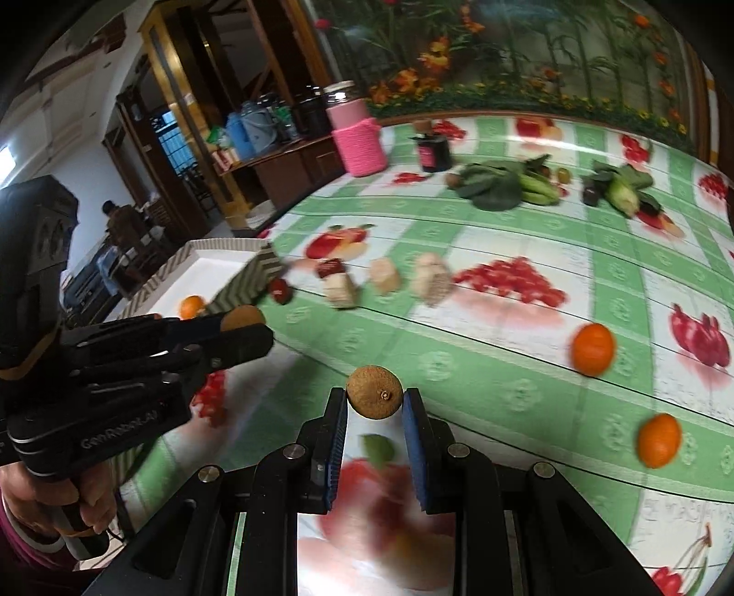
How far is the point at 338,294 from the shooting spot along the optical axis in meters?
0.224

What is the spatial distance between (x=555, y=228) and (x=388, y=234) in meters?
0.186

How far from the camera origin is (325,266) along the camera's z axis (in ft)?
0.886

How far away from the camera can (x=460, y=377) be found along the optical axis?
0.553 feet

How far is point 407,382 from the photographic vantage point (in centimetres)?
17.7

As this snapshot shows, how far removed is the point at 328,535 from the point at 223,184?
2.376 meters

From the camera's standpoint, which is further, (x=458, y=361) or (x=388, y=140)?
(x=388, y=140)

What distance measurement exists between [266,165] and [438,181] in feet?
4.695

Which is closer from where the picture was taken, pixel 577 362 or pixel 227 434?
pixel 577 362

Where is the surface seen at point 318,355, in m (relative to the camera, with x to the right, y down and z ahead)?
(-0.039, 0.023, 0.212)

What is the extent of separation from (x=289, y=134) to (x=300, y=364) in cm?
165.8

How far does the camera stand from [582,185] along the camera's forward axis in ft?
0.935

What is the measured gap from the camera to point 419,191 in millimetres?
362

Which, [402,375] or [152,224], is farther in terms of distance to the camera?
[152,224]

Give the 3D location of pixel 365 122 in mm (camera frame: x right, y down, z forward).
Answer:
(-6, -347, 391)

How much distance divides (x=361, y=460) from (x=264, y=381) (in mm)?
104

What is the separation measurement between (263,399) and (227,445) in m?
0.047

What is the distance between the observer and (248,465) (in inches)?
6.44

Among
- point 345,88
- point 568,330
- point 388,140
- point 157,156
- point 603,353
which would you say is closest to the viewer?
point 603,353

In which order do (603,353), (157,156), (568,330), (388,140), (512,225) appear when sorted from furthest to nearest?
(157,156) > (388,140) > (512,225) > (568,330) > (603,353)

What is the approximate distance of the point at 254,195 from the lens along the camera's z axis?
6.205ft

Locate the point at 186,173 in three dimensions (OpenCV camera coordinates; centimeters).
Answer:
(-277.5, -232.5, 318.0)

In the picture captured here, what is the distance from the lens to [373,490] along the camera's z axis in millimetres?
134
